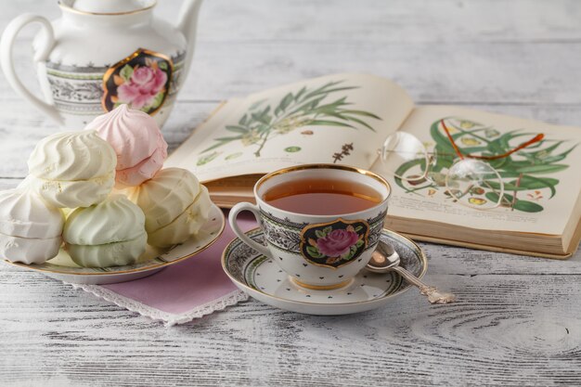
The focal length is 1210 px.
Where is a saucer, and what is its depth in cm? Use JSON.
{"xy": [142, 264], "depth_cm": 87.1}
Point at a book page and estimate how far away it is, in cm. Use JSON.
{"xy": [296, 128], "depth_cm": 110.6}
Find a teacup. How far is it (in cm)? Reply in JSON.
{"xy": [317, 222], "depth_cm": 81.8}
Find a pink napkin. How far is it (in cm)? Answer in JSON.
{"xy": [181, 286], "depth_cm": 88.7}
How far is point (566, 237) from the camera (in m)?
0.947
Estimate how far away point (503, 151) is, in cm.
110.6
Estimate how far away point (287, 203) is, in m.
0.871
